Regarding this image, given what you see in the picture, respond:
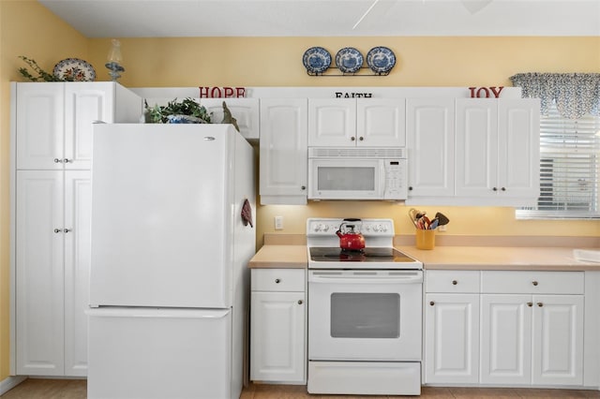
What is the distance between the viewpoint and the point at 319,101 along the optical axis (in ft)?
8.80

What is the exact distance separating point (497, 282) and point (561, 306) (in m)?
0.44

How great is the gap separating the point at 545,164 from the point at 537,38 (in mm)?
1099

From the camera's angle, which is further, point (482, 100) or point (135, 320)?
point (482, 100)

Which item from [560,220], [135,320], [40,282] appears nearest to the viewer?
[135,320]

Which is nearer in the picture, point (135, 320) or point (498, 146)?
point (135, 320)

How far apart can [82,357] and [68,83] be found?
187 cm

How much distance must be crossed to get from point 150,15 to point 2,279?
2.19 m

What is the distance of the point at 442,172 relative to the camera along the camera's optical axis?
267 cm

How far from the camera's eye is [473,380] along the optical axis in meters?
2.26

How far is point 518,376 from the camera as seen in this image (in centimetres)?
225

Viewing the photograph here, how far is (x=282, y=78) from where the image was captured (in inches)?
120

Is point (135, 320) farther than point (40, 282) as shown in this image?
No

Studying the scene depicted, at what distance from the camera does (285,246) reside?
2.95m

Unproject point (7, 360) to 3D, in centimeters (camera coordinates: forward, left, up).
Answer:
(230, 196, -108)

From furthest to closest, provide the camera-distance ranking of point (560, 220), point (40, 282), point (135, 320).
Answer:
point (560, 220) > point (40, 282) > point (135, 320)

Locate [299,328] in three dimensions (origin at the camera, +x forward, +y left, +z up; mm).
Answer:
(2275, 3, -855)

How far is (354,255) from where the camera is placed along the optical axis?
255 centimetres

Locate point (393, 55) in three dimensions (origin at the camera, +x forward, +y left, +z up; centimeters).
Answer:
(298, -81, 125)

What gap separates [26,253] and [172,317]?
1240 millimetres

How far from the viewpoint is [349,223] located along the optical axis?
2.88 m

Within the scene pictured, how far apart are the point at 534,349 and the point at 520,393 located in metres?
0.34

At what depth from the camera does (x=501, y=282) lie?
88.7 inches
